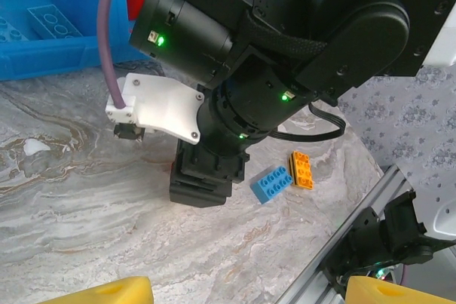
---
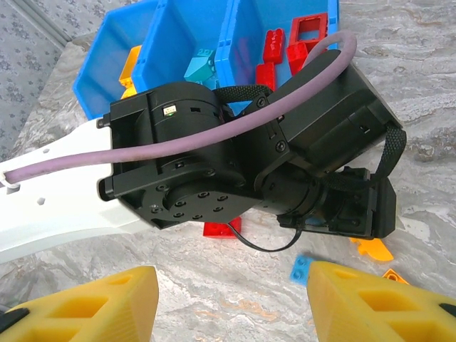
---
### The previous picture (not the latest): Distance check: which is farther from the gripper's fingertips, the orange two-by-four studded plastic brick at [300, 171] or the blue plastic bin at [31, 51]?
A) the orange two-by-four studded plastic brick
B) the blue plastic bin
A

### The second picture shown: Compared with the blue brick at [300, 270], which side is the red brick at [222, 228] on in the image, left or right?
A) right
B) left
B

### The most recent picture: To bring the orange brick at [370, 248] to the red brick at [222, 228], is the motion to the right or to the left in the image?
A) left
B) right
A

